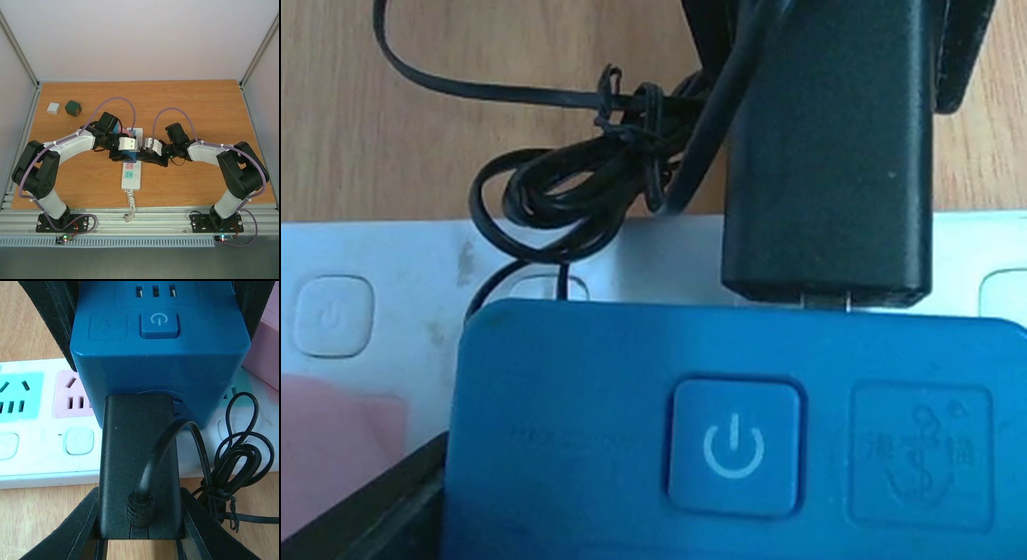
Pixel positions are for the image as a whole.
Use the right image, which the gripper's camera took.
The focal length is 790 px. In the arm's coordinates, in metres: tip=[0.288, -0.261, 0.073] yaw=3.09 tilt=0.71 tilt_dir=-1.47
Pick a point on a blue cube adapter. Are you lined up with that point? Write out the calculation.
Blue cube adapter: at (747, 466)
Going straight down, the gripper lands at: (745, 476)
Error right in the picture ≈ 0.004 m
Error up in the picture ≈ 0.004 m
Picture right, in the arm's axes = (cos(yaw), sin(yaw)) = (cos(3.09), sin(3.09)) = (-0.999, 0.052)
Picture up, in the arm's axes = (-sin(yaw), cos(yaw)) = (-0.052, -0.999)
Move = error right × picture right + error up × picture up = 0.004 × (-0.999, 0.052) + 0.004 × (-0.052, -0.999) = (-0.004, -0.004) m
New position = tip + move = (0.288, -0.261) + (-0.004, -0.004) = (0.284, -0.265) m
Length of the move = √((-0.004)² + (-0.004)²) = 0.006 m
Lined up (within 0.02 m)? 0.006 < 0.02, so yes
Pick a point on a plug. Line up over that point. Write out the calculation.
Plug: at (831, 105)
Going straight down, the gripper lands at: (745, 476)
Error right in the picture ≈ 0.012 m
Error up in the picture ≈ 0.044 m
Picture right, in the arm's axes = (cos(yaw), sin(yaw)) = (cos(3.09), sin(3.09)) = (-0.999, 0.052)
Picture up, in the arm's axes = (-sin(yaw), cos(yaw)) = (-0.052, -0.999)
Move = error right × picture right + error up × picture up = 0.012 × (-0.999, 0.052) + 0.044 × (-0.052, -0.999) = (-0.014, -0.043) m
New position = tip + move = (0.288, -0.261) + (-0.014, -0.043) = (0.274, -0.304) m
Length of the move = √((-0.014)² + (-0.043)²) = 0.045 m
Lined up before the move (within 0.02 m)? 0.045 ≥ 0.02, so no
